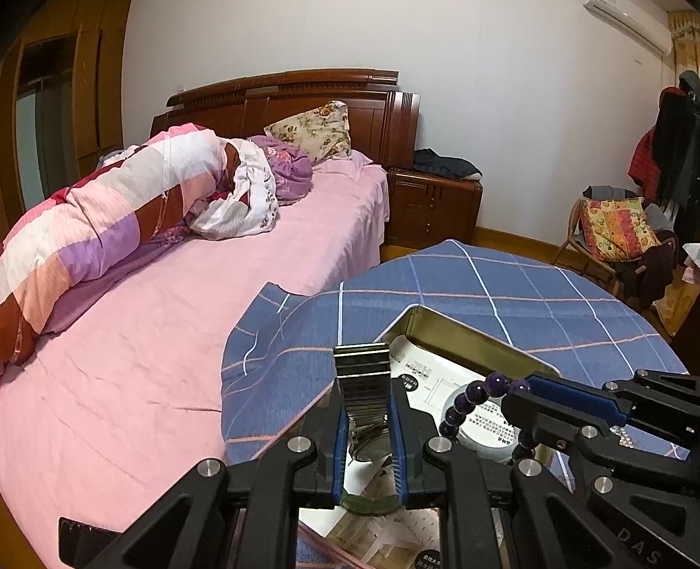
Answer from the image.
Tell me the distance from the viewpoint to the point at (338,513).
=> 13.8 cm.
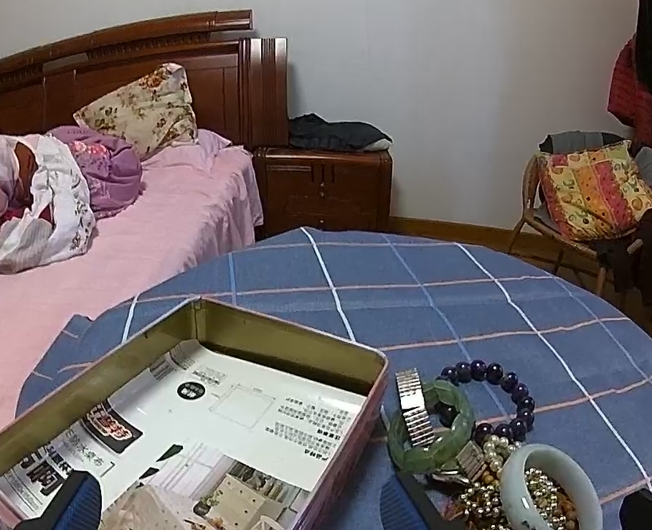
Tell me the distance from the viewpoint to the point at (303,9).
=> 177.0 cm.
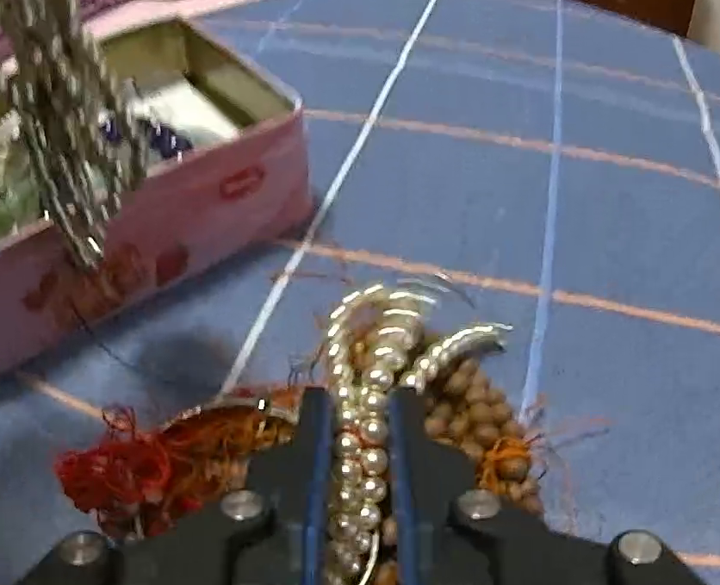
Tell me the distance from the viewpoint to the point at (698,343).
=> 16.3 cm.
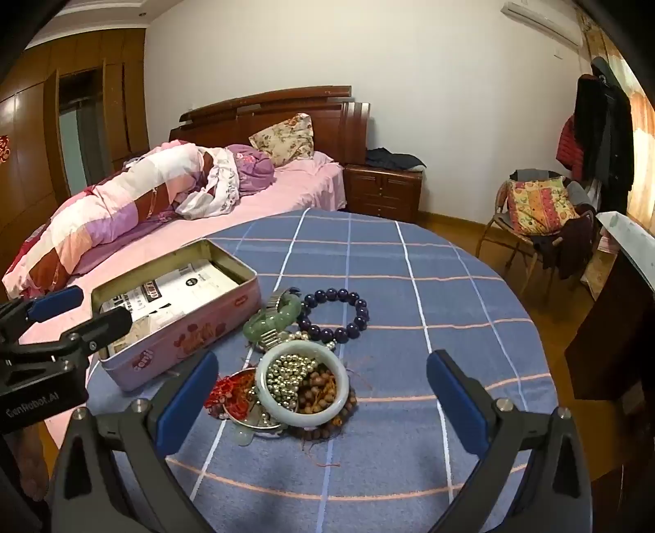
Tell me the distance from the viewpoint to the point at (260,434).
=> 17.2 cm.
